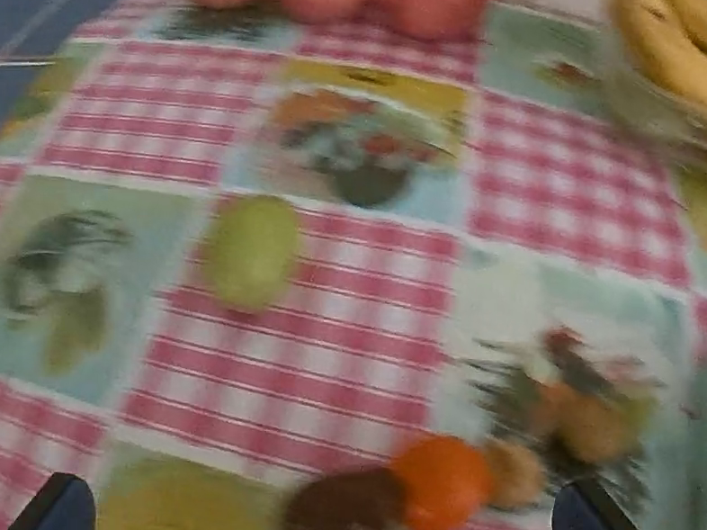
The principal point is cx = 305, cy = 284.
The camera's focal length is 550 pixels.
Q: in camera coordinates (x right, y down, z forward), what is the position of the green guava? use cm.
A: (-2.6, -2.5, 21.1)
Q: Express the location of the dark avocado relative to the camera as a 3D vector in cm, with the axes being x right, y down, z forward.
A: (0.7, 6.3, 16.2)
